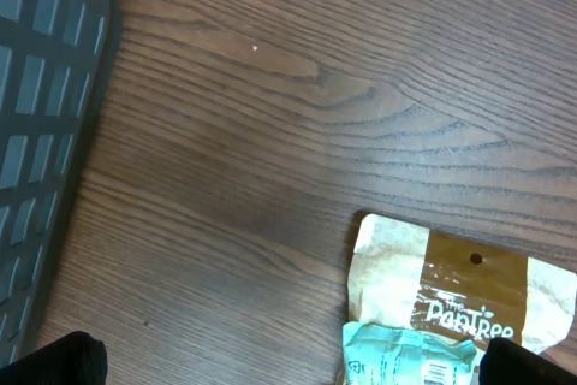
To tow the teal packet at (x=410, y=371) toward the nearer side edge of the picture, do you pull it right?
yes
Which side should I shove the grey basket at (x=4, y=71) from, left or right, so it slides out of the frame across the closer side edge?
right
